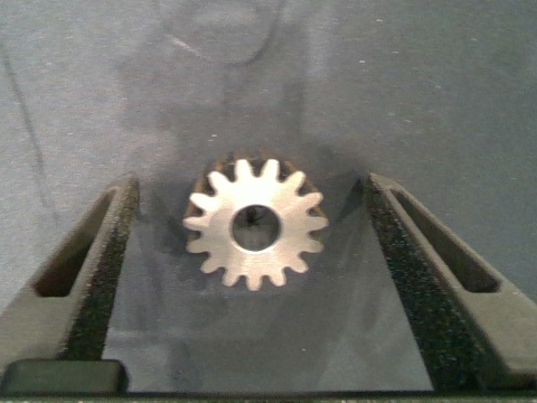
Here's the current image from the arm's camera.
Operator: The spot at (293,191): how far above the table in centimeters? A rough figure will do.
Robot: Its height is 2 centimeters.
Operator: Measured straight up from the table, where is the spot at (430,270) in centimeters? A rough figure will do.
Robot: Its height is 5 centimeters.
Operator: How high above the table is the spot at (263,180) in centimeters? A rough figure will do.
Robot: It's 2 centimeters up.
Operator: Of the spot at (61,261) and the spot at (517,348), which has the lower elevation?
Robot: The spot at (61,261) is lower.
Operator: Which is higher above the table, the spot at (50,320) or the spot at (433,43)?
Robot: The spot at (50,320) is higher.
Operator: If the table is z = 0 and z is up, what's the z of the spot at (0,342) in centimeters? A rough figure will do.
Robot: It's 7 centimeters up.
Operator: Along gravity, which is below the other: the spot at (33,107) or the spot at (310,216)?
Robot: It's the spot at (33,107).
